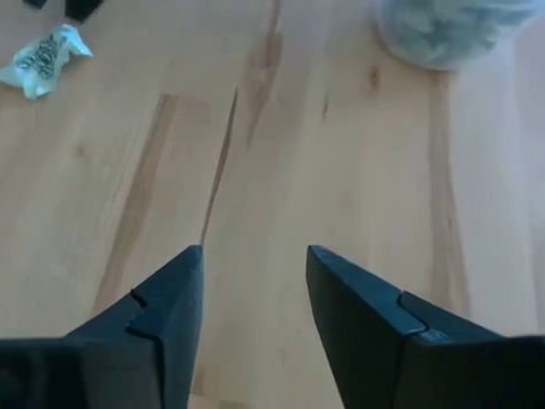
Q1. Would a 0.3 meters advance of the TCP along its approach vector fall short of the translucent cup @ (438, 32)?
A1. no

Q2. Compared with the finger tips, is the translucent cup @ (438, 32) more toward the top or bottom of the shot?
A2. top

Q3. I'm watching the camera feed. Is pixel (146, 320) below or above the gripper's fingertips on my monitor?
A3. below

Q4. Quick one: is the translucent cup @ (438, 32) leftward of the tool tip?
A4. no

